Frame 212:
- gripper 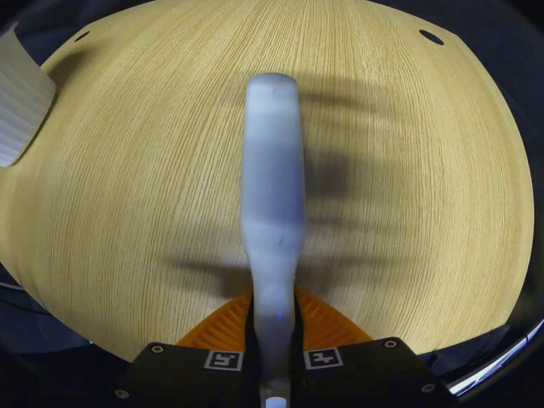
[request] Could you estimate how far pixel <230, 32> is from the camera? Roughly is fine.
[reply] Around 19 cm
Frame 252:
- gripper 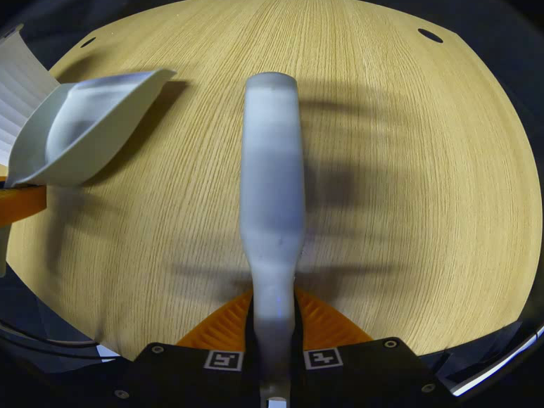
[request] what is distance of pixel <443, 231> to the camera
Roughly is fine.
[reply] Around 14 cm
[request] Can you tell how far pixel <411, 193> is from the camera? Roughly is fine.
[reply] Around 15 cm
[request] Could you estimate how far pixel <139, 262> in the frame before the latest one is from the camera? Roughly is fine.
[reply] Around 15 cm
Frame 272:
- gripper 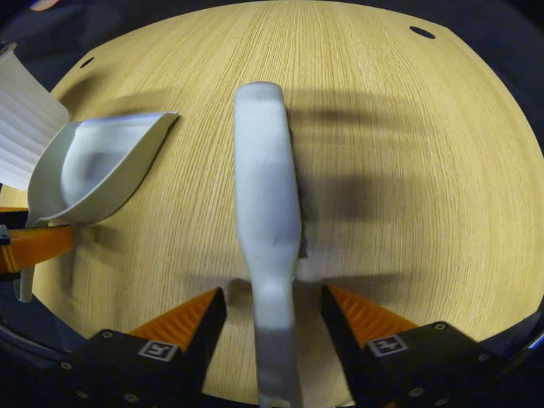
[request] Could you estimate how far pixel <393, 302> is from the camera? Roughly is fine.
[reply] Around 13 cm
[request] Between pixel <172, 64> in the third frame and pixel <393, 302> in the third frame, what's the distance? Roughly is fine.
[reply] Around 36 cm
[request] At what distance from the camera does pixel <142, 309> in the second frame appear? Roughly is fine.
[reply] Around 15 cm
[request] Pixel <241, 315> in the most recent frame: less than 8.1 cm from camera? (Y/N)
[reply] N
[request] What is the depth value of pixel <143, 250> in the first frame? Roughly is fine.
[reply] Around 15 cm
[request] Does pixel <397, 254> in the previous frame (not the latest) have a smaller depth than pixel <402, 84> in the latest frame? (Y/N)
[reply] Y
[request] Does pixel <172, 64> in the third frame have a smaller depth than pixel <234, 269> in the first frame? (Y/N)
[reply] N
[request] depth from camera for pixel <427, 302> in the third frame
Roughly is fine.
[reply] Around 13 cm
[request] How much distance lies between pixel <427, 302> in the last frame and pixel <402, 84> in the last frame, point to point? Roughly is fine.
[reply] Around 23 cm
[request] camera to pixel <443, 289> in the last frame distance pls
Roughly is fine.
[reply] Around 13 cm
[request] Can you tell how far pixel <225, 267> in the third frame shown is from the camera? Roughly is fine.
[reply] Around 15 cm
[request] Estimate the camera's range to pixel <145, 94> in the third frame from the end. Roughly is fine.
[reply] Around 17 cm
